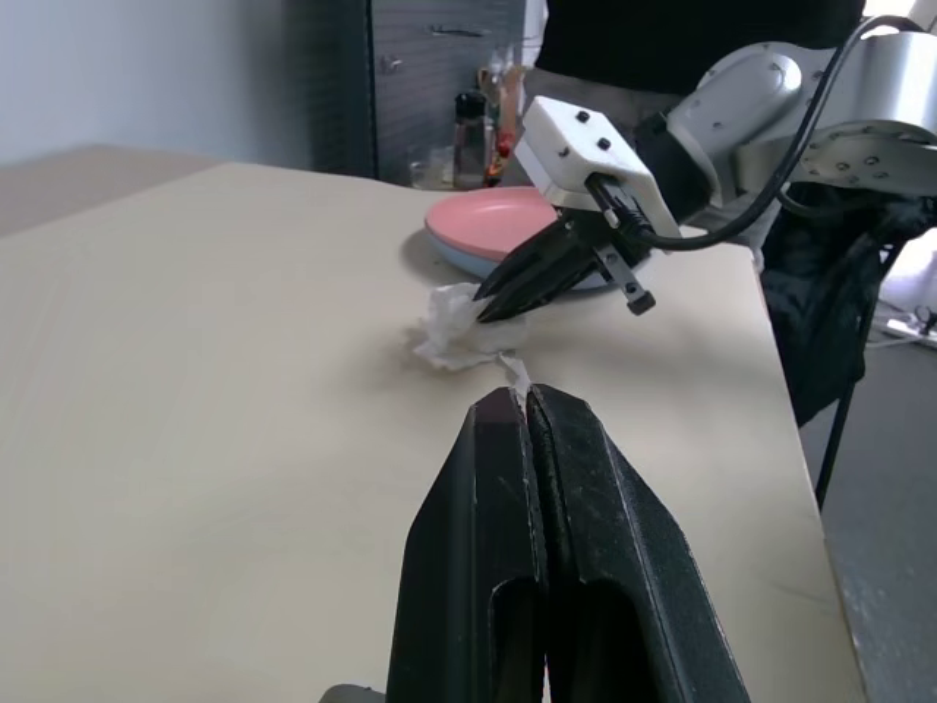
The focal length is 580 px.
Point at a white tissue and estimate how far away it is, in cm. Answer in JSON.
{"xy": [457, 343], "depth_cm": 33.7}
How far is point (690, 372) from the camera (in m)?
0.335
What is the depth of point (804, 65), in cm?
27.9
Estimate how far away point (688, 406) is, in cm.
30.7
